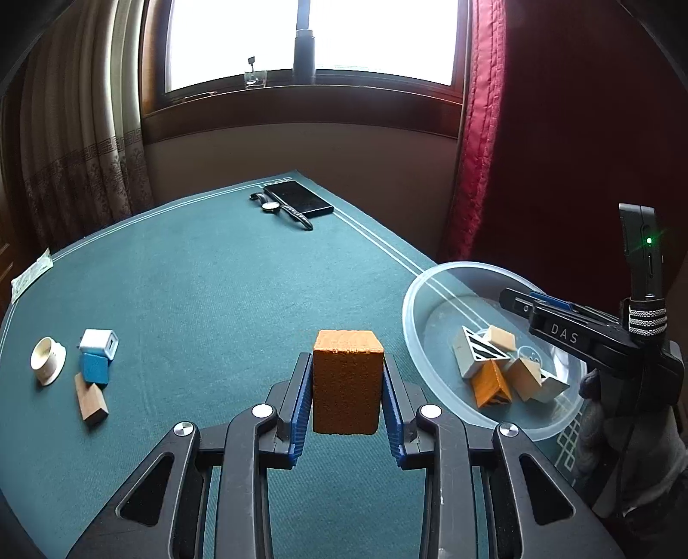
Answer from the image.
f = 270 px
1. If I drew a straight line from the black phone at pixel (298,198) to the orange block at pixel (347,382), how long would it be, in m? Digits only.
0.427
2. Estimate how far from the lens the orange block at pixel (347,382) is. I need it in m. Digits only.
0.102
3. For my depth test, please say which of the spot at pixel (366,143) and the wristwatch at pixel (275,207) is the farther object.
spot at pixel (366,143)
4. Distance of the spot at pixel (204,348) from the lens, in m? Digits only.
0.226
